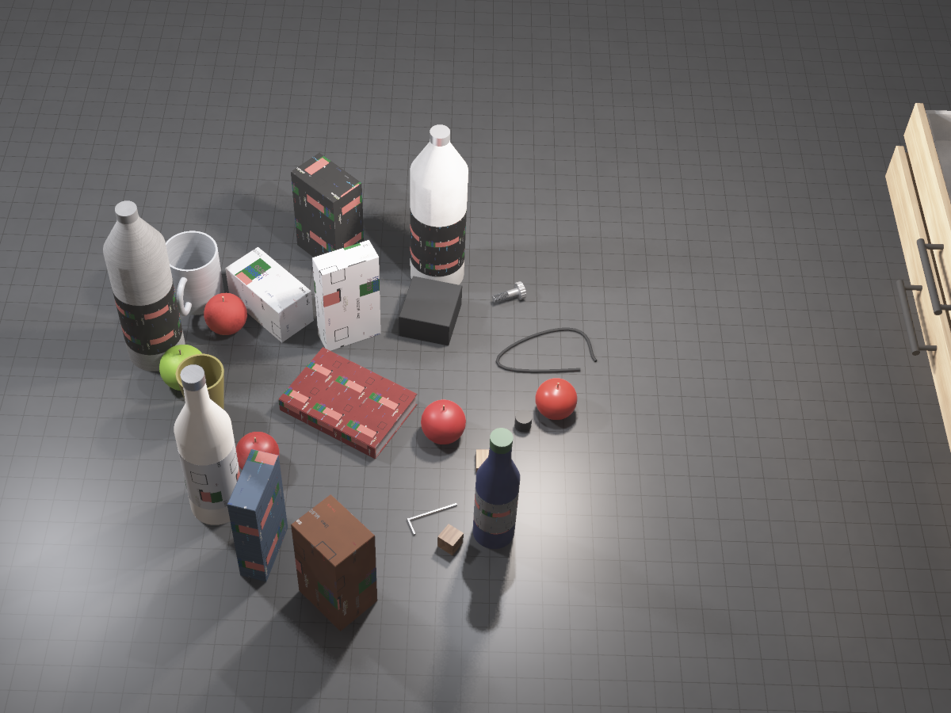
Which one is more in the foreground, the bottle @ (205, 450) or the box @ (270, 294)?
The bottle is closer.
What's the camera depth reading for point (436, 223)? Use m.
That's 2.19 m.
What's the range from the camera to the bolt @ (513, 292)? Use m.
The depth is 2.30 m.
Does point (565, 215) fall at a range of less than 1 m from the camera? (Y/N)
N.
